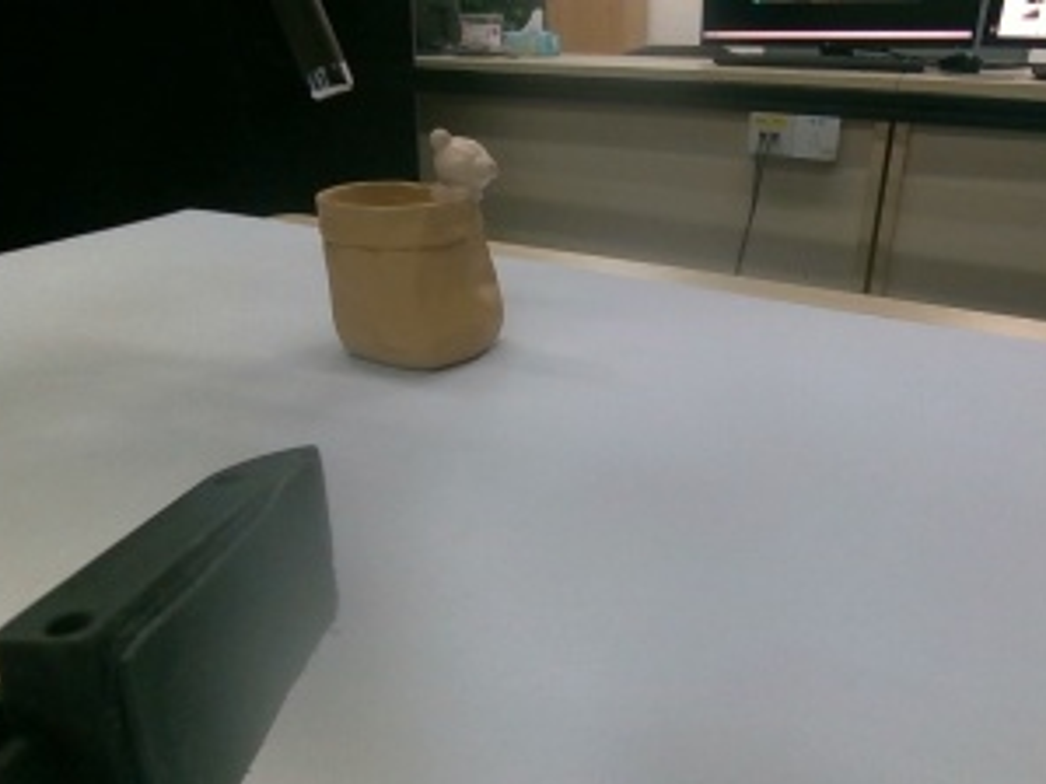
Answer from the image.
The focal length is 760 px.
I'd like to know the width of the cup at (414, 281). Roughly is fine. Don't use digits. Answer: eight centimetres
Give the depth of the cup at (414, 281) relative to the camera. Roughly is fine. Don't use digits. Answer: thirty-five centimetres
